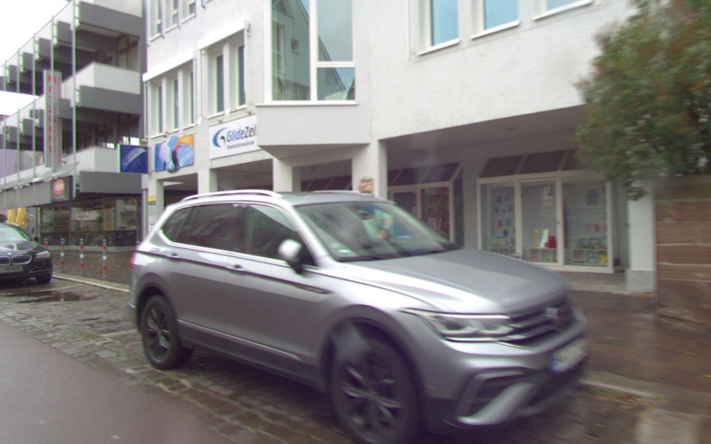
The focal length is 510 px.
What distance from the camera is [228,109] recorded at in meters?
15.3

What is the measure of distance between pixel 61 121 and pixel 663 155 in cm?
2602

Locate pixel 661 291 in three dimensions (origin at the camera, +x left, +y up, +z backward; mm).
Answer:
(-4357, -961, -7007)

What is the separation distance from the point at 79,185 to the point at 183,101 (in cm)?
926

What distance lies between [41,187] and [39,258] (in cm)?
1550

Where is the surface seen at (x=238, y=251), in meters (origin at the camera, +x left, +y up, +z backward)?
(0.94, -0.23, -4.27)

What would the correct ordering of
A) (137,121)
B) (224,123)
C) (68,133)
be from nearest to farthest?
(224,123)
(137,121)
(68,133)

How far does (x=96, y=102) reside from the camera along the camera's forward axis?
22738 mm

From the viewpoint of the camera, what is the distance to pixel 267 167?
613 inches

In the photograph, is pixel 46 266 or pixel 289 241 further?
pixel 46 266

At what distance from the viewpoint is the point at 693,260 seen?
5.46 m

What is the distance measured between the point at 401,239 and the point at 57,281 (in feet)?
40.8

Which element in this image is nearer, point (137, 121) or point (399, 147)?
point (399, 147)

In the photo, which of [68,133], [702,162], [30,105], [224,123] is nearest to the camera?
[702,162]

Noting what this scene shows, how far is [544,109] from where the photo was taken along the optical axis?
8164 mm

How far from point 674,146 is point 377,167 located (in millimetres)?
6350

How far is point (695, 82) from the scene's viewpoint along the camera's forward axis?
15.6 feet

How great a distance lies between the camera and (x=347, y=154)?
11.6 meters

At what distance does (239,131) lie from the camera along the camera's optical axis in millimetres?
14821

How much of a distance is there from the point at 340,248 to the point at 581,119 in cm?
697

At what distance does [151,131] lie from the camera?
64.8 feet

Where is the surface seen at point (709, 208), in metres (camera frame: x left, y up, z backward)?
(-3.88, 0.15, -5.31)

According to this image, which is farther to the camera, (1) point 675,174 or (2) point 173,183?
(2) point 173,183
